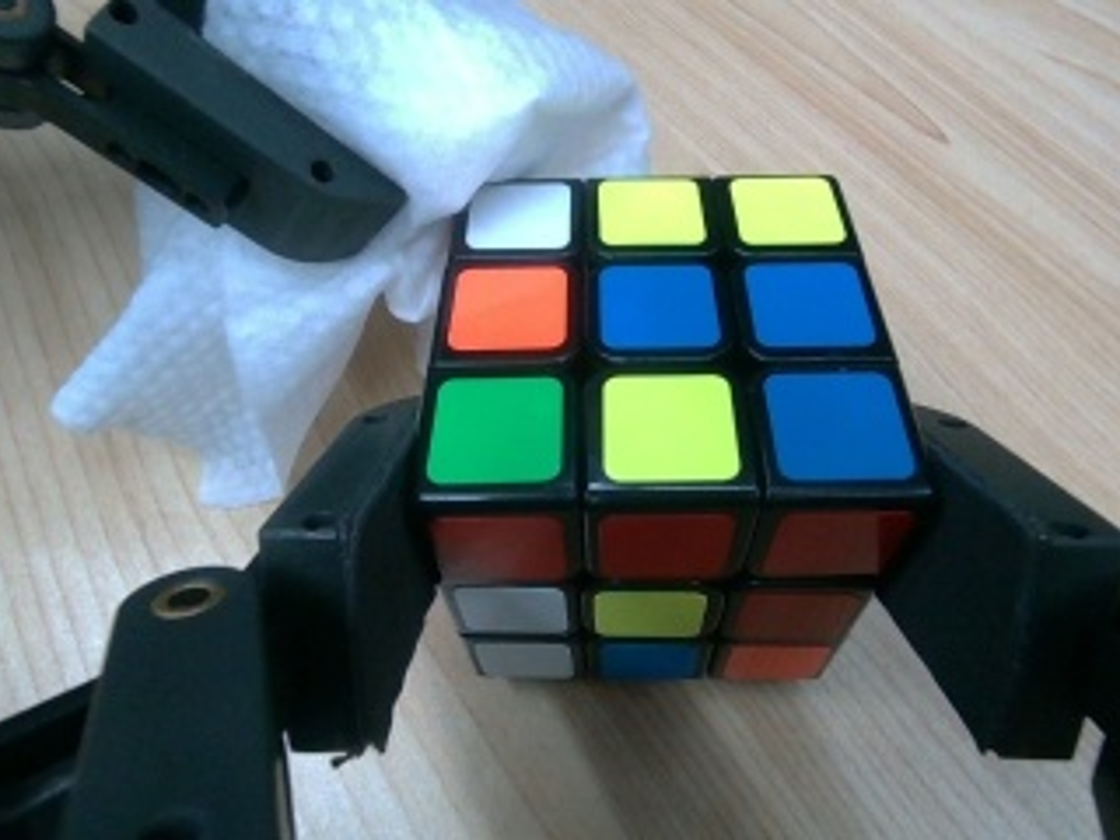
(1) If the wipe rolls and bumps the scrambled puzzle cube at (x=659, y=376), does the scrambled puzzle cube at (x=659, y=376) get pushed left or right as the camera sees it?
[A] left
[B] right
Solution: [B] right
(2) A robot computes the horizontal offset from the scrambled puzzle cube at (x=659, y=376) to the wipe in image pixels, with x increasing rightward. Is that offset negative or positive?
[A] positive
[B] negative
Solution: [B] negative
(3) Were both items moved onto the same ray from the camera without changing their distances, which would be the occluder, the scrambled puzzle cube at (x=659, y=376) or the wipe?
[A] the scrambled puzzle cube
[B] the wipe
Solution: [A] the scrambled puzzle cube
